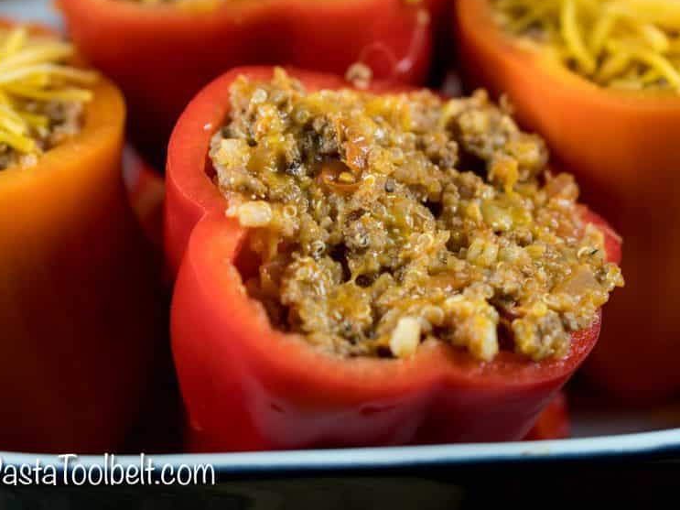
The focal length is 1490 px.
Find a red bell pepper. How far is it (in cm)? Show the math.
Location: (296, 375)
Edge pixels: (168, 251), (513, 439)
Apparent size = √((513 - 168)² + (439 - 251)²) = 393 px
True size ≈ 6.9 cm
Depth = focal length · true size / apparent size = 1490 · 6.9 / 393 = 26.2 cm
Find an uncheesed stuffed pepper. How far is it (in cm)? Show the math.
Location: (372, 266)
Edge pixels: (166, 225), (597, 311)
Apparent size = √((597 - 166)² + (311 - 225)²) = 439 px
True size ≈ 7.9 cm
Depth = focal length · true size / apparent size = 1490 · 7.9 / 439 = 26.8 cm
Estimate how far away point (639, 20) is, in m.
0.31
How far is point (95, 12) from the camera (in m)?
0.32
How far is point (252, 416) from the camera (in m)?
0.27
